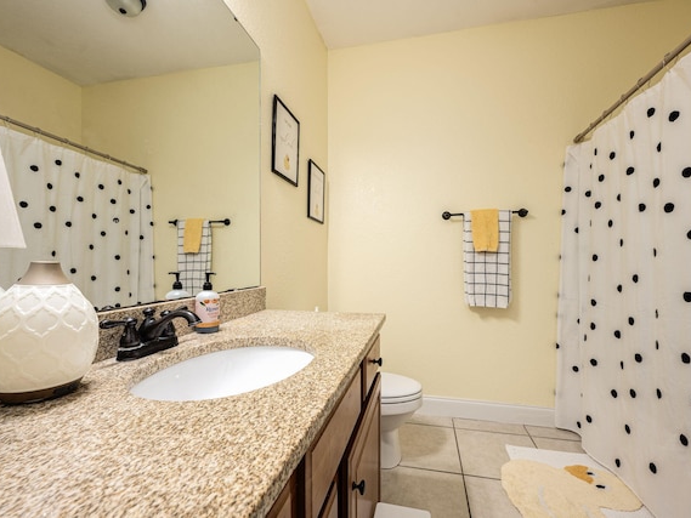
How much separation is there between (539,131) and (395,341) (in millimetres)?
1594

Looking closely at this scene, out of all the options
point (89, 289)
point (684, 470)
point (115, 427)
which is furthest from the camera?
point (684, 470)

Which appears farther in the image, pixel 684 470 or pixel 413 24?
pixel 413 24

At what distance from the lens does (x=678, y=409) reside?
1008mm

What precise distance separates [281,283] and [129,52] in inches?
38.9

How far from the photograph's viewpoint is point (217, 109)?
1041mm

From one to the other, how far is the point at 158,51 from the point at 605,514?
2.19m

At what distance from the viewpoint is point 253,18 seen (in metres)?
1.22

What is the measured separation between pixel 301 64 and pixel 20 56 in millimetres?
1396

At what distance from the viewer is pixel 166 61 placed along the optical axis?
2.81 ft

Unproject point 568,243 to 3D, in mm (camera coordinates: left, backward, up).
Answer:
(-1309, -1711, 91)

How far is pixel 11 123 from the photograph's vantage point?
538 millimetres

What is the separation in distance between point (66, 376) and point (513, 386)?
6.88ft

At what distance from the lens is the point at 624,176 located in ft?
4.27

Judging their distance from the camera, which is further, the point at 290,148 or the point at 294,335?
the point at 290,148

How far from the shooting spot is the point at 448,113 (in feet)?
6.31

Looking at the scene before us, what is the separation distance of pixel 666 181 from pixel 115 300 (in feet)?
5.87

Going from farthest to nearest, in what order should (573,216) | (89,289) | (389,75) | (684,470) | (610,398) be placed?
(389,75) → (573,216) → (610,398) → (684,470) → (89,289)

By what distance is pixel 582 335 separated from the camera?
1.61 metres

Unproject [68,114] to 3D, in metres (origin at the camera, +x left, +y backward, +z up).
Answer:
(0.56, -0.62, 0.29)

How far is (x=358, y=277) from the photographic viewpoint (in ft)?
6.84

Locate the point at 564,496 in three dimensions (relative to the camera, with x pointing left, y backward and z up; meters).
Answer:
(-0.92, -1.22, -1.00)

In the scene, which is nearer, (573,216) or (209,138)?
(209,138)
